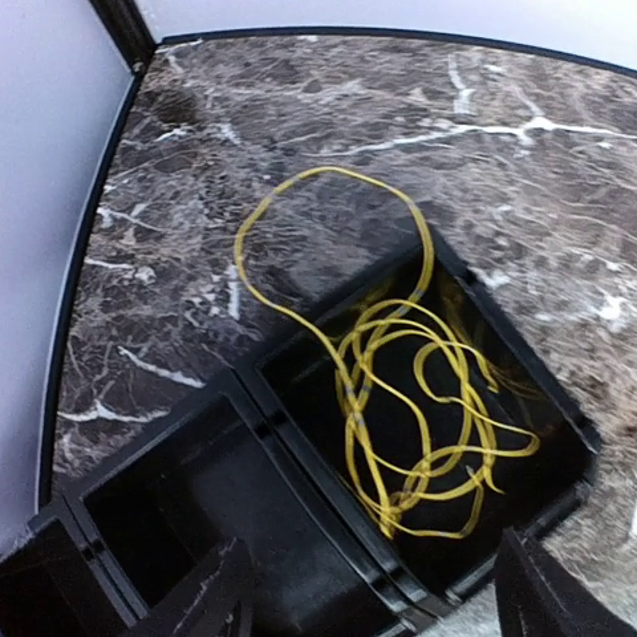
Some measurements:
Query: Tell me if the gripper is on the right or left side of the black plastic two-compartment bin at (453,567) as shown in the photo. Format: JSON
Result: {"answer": "left"}
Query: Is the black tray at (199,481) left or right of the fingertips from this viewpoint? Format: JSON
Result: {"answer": "left"}
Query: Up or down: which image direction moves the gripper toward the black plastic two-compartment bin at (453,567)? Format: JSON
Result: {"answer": "down"}
